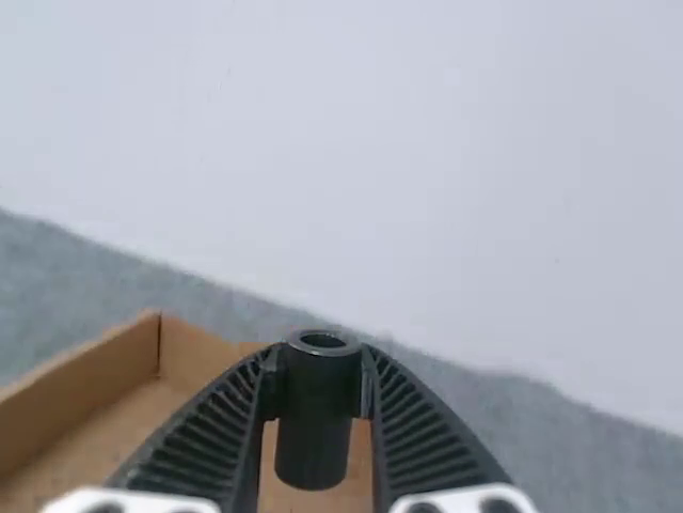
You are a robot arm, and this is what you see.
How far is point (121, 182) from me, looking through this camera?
Approximately 416mm.
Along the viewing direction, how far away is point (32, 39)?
Approximately 380mm.
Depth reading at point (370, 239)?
Approximately 400mm.
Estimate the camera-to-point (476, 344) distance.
Approximately 418mm.
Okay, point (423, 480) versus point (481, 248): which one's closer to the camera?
Point (423, 480).
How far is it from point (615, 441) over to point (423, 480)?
Approximately 358mm.
